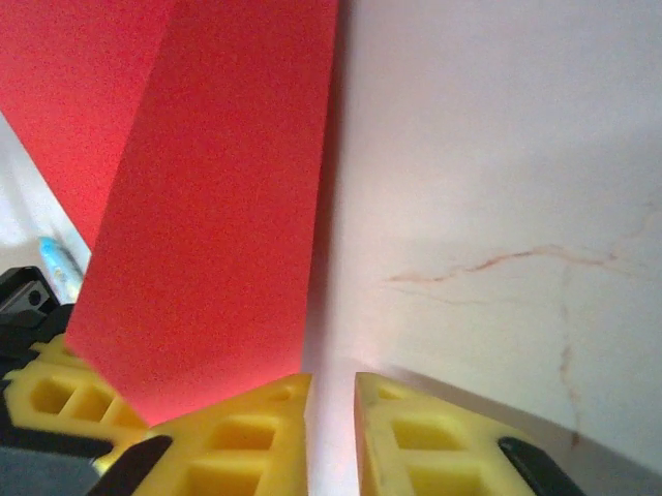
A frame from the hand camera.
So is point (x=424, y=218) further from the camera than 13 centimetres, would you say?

No.

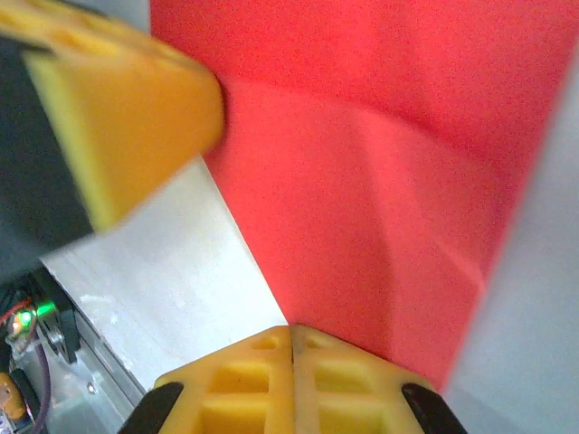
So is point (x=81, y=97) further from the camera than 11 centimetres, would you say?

No.

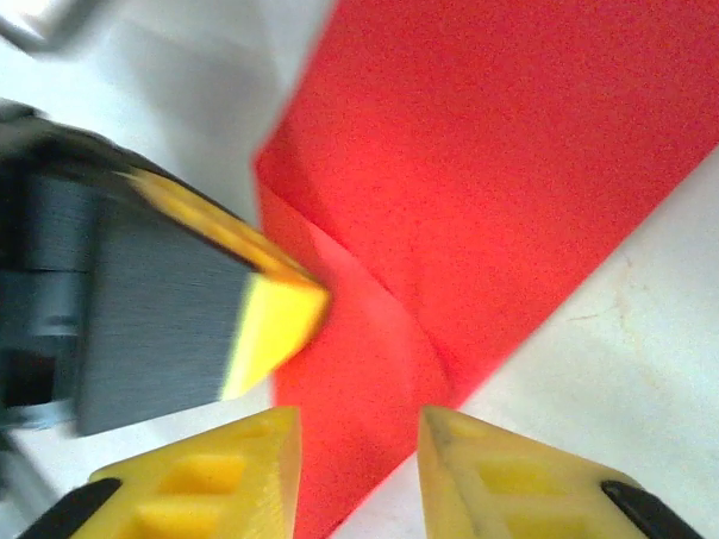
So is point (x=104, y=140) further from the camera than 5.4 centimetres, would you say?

Yes.

